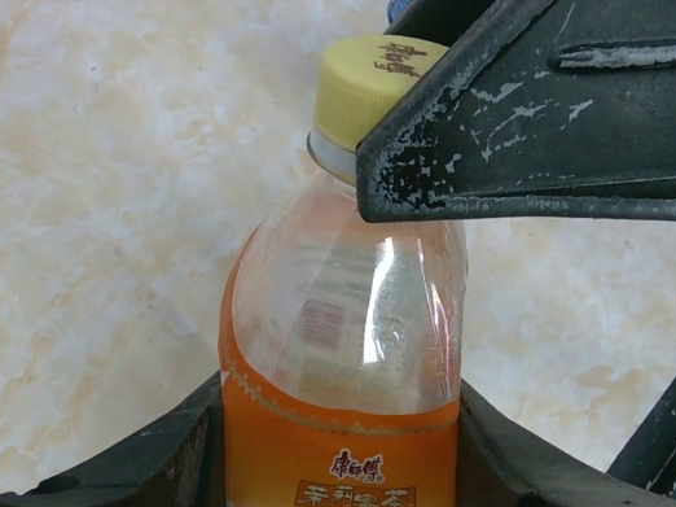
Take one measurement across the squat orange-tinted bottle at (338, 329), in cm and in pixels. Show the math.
Real span ~ 5.0 cm
Endpoints: (220, 323), (459, 336)
Apparent span = sqrt((459 - 220)**2 + (336 - 323)**2) = 239 px
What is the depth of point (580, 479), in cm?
8.3
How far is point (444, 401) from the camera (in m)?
0.11
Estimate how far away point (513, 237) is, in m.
0.39
